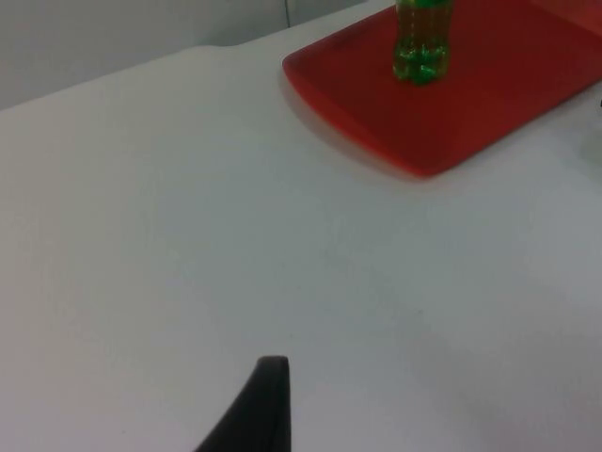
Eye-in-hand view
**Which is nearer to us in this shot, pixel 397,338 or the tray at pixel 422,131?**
Pixel 397,338.

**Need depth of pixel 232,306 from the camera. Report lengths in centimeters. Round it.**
48 centimeters.

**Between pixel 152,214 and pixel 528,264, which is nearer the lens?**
Pixel 528,264.

